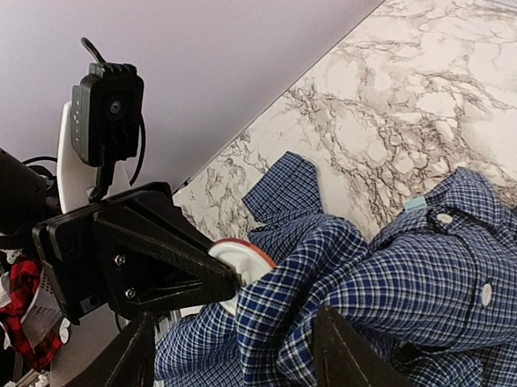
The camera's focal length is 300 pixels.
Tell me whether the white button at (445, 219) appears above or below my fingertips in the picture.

above

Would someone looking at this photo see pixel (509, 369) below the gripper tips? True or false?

true

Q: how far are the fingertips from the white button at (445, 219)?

roughly 214mm

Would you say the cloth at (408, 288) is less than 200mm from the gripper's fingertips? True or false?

true

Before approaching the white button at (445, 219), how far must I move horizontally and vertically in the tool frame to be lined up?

right 181mm, then down 37mm

